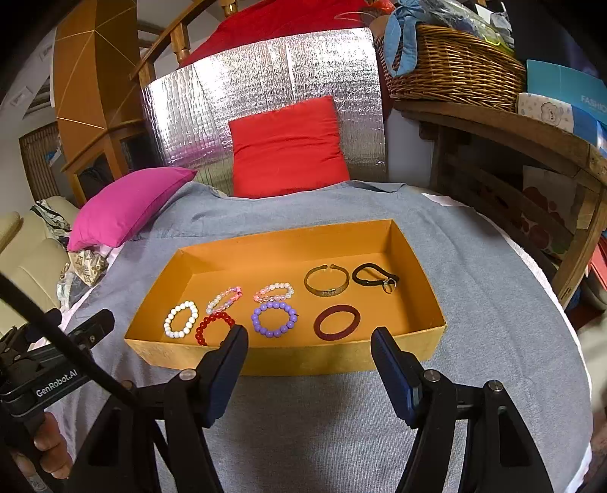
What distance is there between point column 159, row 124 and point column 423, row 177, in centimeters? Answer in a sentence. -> The vector from point column 159, row 124 to point column 423, row 177 has a length of 122.9 centimeters.
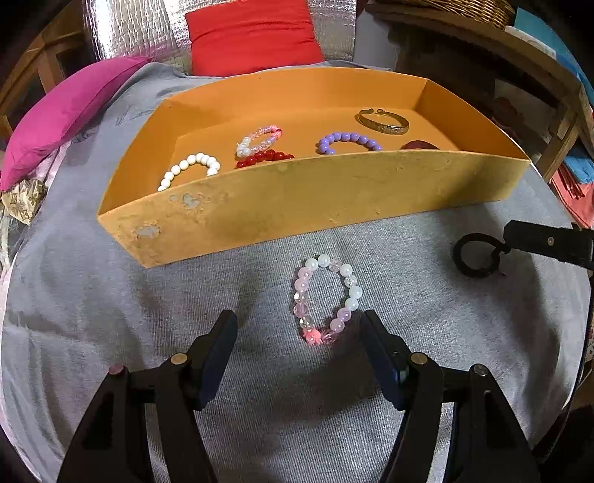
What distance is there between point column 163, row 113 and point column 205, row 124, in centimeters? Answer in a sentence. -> The vector from point column 163, row 113 to point column 205, row 124 has a length of 6.0 centimeters.
